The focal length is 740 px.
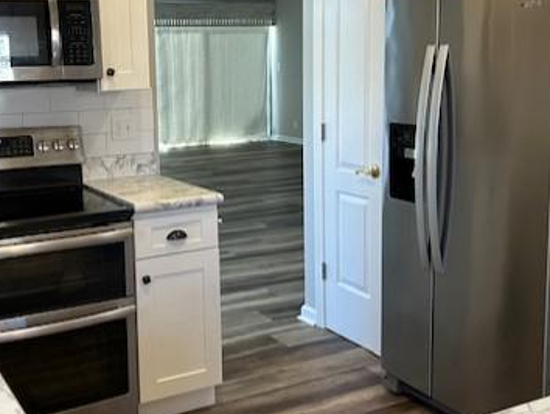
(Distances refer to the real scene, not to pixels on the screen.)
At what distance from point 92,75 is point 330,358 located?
5.87 feet

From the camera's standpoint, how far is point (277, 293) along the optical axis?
4564mm

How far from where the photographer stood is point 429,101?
2.78 metres

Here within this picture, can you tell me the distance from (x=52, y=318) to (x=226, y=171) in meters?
6.44

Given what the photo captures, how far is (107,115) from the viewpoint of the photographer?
3.17 metres

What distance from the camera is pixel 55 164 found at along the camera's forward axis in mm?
2986

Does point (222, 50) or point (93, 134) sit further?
point (222, 50)

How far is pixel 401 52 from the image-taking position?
9.65ft

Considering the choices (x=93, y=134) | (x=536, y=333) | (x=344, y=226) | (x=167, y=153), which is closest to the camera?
(x=536, y=333)

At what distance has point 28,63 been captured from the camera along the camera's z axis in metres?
2.61

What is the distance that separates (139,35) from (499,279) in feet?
5.36

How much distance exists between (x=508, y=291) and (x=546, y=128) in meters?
0.59

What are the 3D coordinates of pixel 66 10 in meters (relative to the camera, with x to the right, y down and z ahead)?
(-0.77, -0.73, 2.64)

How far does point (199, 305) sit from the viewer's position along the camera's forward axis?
2.90 m

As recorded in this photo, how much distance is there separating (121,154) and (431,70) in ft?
4.48

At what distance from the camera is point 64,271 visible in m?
2.54

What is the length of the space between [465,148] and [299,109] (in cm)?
858

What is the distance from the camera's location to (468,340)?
285cm

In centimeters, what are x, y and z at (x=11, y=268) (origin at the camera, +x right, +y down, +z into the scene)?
(-89, 21, 242)

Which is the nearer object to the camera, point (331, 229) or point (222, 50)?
point (331, 229)

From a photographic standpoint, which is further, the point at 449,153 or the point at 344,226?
the point at 344,226

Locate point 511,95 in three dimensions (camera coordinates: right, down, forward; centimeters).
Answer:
(79, -38, 256)

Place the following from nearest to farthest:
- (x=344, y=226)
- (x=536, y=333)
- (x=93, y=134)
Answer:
(x=536, y=333) < (x=93, y=134) < (x=344, y=226)
